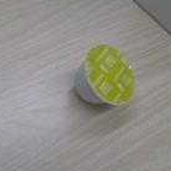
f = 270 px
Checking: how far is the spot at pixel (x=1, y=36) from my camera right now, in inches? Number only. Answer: 10.8
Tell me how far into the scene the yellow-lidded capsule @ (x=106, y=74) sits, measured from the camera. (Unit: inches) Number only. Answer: 9.2
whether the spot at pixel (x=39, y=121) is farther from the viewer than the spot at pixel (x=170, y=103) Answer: No
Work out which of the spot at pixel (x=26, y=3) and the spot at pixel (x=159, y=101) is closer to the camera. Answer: spot at pixel (x=159, y=101)
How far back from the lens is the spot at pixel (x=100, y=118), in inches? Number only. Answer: 9.6
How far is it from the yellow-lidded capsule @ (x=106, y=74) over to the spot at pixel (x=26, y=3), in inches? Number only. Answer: 5.9
